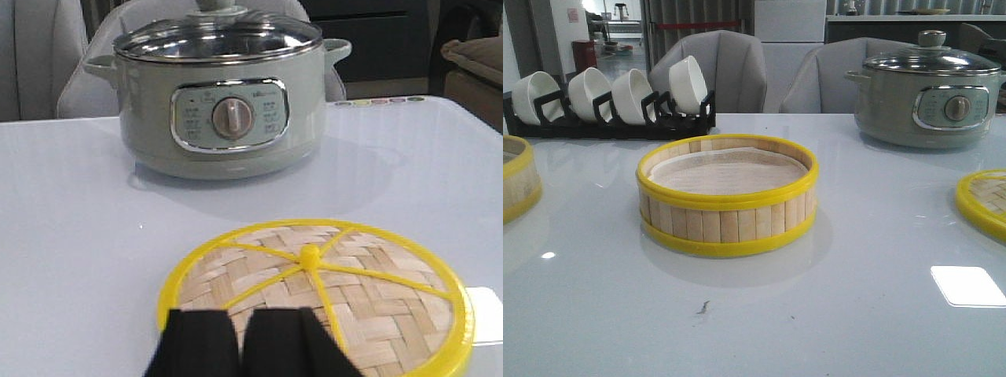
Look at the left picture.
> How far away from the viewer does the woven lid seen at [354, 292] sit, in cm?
37.4 centimeters
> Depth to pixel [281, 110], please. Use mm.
577 millimeters
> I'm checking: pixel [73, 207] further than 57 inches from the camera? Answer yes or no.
No
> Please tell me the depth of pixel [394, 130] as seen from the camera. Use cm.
76.9 centimeters
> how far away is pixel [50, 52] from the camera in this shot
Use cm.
137.0 centimeters
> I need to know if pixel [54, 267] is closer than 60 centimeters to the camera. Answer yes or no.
Yes
